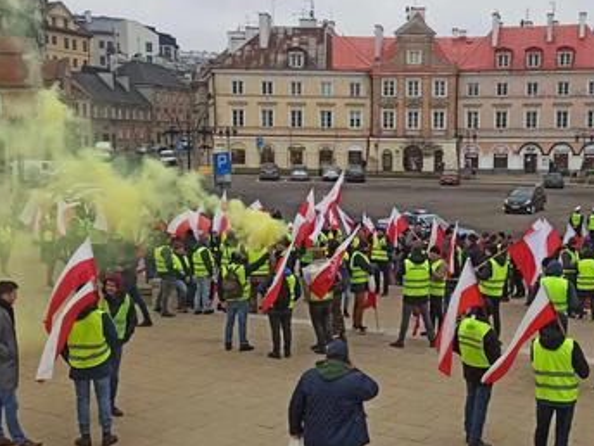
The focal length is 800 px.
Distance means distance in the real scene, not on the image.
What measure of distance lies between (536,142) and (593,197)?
62.5 feet

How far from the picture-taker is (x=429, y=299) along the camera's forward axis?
45.7 ft

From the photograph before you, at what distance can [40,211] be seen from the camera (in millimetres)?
19855

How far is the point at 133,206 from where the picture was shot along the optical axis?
20.8 meters

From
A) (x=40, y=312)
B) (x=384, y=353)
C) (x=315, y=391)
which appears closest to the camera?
(x=315, y=391)

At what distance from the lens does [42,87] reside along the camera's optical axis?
22.3 m

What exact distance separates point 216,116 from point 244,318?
59680 millimetres

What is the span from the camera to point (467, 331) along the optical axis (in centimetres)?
812

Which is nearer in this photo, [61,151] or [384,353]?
[384,353]

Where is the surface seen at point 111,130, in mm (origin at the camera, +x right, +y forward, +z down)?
(-15938, 72195, -7978)

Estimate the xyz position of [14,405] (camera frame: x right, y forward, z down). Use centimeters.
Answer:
(-288, 857, 188)

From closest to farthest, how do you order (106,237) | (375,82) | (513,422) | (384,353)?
(513,422) < (384,353) < (106,237) < (375,82)

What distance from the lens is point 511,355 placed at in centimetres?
783

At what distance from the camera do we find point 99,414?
9.14 meters

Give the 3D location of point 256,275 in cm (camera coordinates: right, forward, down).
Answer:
(-68, 1389, 91)

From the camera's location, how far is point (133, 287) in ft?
46.3

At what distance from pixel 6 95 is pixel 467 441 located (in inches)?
604

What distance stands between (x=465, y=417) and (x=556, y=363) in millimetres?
1723

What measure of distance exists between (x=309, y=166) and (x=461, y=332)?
63158mm

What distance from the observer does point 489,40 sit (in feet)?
222

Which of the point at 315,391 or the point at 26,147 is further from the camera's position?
the point at 26,147

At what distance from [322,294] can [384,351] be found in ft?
5.01

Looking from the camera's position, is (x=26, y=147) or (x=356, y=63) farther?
(x=356, y=63)
